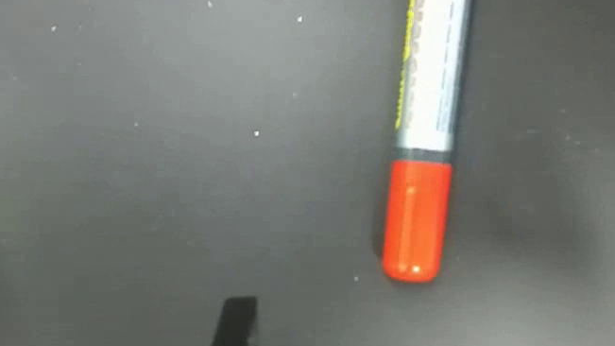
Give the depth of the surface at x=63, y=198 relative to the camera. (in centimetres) Along the camera's viewing axis, the surface at x=63, y=198 is 22.9 cm out.
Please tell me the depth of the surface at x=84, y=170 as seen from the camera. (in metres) The surface at x=84, y=170 appears at a camera distance of 0.229 m.
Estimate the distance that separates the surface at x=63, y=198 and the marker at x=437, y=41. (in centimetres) The direct distance between the surface at x=63, y=198 and the marker at x=437, y=41 works out to 12.9 cm.
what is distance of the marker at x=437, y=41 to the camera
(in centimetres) The marker at x=437, y=41 appears at a camera distance of 20.6 cm.
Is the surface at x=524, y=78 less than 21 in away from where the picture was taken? Yes
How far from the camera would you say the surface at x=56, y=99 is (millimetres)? In this image, the depth of the surface at x=56, y=99 is roughly 229 mm.
